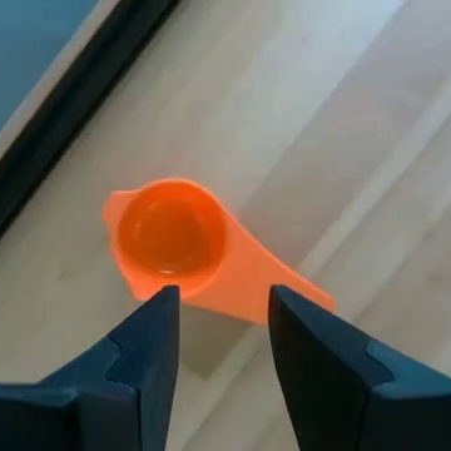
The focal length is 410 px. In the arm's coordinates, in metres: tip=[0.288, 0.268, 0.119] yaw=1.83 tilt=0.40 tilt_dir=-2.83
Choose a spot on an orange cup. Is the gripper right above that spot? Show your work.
Orange cup: at (172, 238)
Where the gripper would land: (210, 274)
Error right in the picture ≈ -0.021 m
Error up in the picture ≈ 0.019 m
Picture right, in the arm's axes = (cos(yaw), sin(yaw)) = (cos(1.83), sin(1.83)) = (-0.256, 0.967)
Picture up, in the arm's axes = (-sin(yaw), cos(yaw)) = (-0.967, -0.256)
Move = error right * picture right + error up * picture up = -0.021 * (-0.256, 0.967) + 0.019 * (-0.967, -0.256) = (-0.013, -0.025) m
Target = tip + move = (0.288, 0.268) + (-0.013, -0.025) = (0.275, 0.243) m
Distance to move = sqrt((-0.013)^2 + (-0.025)^2) = 0.028 m
Lined up (within 0.02 m)? 0.028 >= 0.02, so no
